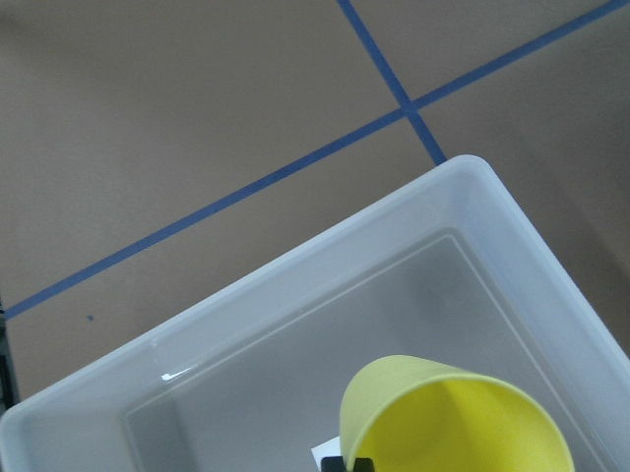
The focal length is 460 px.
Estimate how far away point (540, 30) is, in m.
0.377
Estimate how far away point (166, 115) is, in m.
0.429
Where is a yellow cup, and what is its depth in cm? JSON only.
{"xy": [467, 427], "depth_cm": 21.8}
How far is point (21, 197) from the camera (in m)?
0.437
